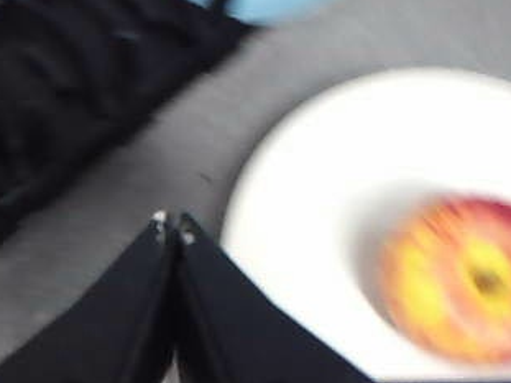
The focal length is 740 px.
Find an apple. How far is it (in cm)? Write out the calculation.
Location: (477, 275)
Endpoints: (476, 198), (476, 362)
Apparent size = 362 - 198 = 164 px
Real size ≈ 6.2 cm
Depth = focal length * real size / apparent size = 740 * 6.2 / 164 = 28.0 cm
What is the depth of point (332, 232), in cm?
36.1
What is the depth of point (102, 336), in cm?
8.8
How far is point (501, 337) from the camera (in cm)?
28.4
